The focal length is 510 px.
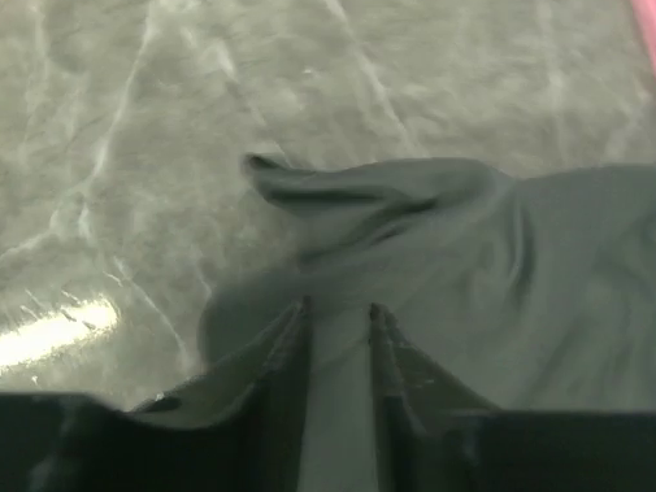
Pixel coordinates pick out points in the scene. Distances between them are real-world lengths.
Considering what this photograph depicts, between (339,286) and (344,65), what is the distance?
17.0 centimetres

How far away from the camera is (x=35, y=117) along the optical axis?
0.319 meters

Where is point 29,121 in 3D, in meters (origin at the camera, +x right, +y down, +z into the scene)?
(-0.180, -0.075, 0.318)

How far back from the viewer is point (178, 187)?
1.123 feet

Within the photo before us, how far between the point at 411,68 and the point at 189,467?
0.399 meters

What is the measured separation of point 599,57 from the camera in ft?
1.605

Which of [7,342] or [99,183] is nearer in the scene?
[7,342]

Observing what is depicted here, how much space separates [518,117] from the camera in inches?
17.56

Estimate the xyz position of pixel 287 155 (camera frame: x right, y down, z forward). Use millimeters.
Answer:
(-28, -65, 370)

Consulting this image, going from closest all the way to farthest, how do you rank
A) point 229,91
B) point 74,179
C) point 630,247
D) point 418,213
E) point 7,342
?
1. point 7,342
2. point 74,179
3. point 229,91
4. point 418,213
5. point 630,247

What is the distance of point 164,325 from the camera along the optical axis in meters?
0.329

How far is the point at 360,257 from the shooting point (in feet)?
1.229

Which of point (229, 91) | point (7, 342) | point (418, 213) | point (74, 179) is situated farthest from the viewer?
point (418, 213)

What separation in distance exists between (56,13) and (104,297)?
7.14 inches

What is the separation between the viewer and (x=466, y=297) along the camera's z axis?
0.394 m

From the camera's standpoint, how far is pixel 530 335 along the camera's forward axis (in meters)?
0.404

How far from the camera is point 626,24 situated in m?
0.509

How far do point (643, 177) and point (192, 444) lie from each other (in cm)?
54.5

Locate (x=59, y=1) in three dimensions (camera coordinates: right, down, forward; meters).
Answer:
(-0.169, -0.154, 0.331)

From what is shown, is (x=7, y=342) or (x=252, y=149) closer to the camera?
(x=7, y=342)

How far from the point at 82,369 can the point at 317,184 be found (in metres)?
0.192

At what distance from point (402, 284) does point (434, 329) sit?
0.043 meters

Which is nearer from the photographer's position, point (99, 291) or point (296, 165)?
point (99, 291)
